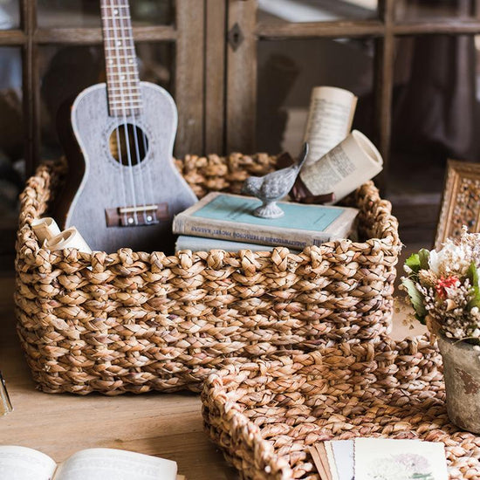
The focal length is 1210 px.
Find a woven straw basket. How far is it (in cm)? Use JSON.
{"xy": [193, 296], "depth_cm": 133.0}
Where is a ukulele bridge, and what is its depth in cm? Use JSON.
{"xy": [136, 216], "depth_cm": 153.1}
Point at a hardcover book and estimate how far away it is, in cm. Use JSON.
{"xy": [264, 230], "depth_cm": 141.1}
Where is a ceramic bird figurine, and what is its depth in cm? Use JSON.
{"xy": [273, 188], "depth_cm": 143.2}
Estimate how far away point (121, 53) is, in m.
1.542
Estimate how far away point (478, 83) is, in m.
1.830
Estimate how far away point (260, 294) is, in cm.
133.8
